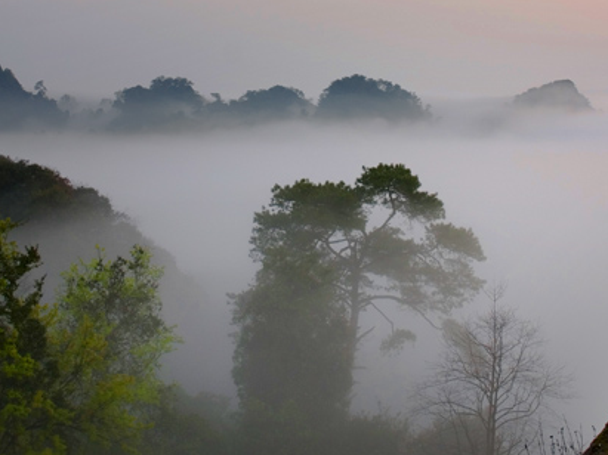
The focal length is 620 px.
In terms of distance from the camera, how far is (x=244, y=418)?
28416 mm

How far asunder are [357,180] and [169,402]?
13.2 metres

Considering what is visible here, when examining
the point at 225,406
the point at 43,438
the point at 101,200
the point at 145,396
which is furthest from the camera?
the point at 101,200

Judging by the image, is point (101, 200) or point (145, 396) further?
point (101, 200)

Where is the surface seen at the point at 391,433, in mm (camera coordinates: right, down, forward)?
(3989, 9620, 29797)

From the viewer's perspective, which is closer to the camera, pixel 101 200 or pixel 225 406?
pixel 225 406

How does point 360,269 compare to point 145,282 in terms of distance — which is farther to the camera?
point 360,269

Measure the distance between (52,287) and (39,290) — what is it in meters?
30.8

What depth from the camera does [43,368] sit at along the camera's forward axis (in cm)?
1485

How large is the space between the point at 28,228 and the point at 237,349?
2173cm

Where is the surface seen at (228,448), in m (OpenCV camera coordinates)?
(-3.28, 9.43, 26.59)

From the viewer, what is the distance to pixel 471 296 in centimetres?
3371

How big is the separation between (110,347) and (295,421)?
9.11m

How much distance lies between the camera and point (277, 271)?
2982 centimetres

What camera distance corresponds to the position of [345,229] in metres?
31.2

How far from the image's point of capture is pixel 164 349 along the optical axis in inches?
879

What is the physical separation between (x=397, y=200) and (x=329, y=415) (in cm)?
1081

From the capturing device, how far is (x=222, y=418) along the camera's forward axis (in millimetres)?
34954

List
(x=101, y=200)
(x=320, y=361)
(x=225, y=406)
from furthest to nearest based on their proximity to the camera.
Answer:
(x=101, y=200) > (x=225, y=406) > (x=320, y=361)

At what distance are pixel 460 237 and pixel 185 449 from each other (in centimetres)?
1641

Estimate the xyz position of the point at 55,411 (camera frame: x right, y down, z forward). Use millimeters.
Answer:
(-5725, 4235, 13903)

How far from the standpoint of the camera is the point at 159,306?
2507 cm

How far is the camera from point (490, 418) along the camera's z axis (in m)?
24.4
